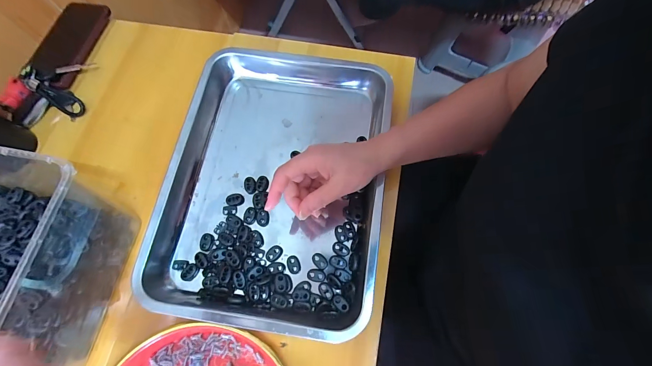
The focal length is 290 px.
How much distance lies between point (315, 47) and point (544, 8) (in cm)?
86.4

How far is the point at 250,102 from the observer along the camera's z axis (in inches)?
17.75

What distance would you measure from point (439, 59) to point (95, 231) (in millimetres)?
1201

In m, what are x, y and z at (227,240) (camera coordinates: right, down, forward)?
(-0.124, 0.072, 0.370)

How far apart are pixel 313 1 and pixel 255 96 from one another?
729mm

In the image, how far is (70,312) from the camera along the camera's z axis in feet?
1.105

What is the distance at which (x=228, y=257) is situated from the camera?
357 millimetres

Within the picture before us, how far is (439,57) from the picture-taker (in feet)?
3.758

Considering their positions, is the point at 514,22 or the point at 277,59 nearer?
the point at 277,59

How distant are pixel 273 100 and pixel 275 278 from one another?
0.856 feet

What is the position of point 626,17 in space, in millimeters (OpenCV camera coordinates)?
(240, -132, 236)

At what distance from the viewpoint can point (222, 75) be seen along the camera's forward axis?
0.445m

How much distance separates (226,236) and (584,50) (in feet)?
1.351

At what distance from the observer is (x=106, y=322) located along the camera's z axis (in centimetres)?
35.5

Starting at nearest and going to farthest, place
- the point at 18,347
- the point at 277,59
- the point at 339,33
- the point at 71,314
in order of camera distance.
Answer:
the point at 18,347, the point at 71,314, the point at 277,59, the point at 339,33

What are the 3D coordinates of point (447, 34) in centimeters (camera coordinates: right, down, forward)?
(44.9, -54.6, 108.4)

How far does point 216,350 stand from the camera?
329mm

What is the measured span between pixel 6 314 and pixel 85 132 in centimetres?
26.1

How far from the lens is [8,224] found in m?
0.367

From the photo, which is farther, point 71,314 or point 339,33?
point 339,33

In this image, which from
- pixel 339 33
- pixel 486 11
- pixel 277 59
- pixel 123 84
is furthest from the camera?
pixel 339 33

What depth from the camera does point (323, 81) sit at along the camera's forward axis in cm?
44.5

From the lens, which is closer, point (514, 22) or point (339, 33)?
point (514, 22)
